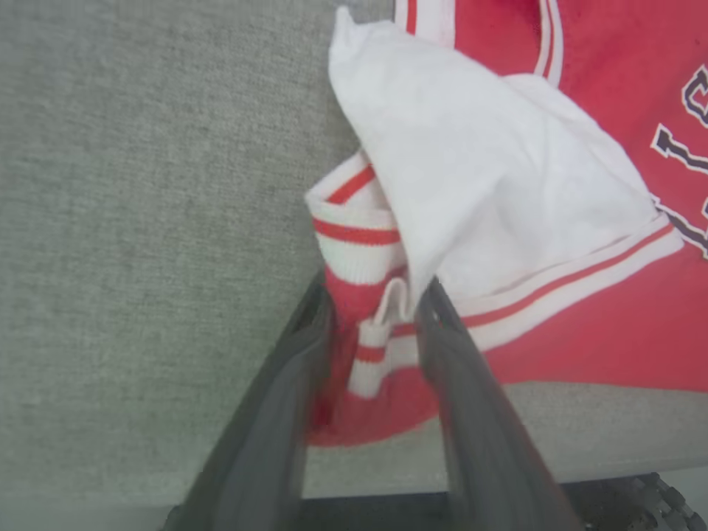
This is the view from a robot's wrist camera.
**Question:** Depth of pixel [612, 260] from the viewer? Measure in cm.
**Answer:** It's about 13.7 centimeters away.

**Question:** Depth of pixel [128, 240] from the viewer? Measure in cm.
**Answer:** It's about 11.3 centimeters away.

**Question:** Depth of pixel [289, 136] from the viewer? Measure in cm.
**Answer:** It's about 12.0 centimeters away.

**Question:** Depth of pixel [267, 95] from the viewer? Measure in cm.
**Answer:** It's about 11.8 centimeters away.

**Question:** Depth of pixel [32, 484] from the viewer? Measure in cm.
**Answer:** It's about 11.5 centimeters away.

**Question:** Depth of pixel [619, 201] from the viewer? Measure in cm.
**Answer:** It's about 12.7 centimeters away.

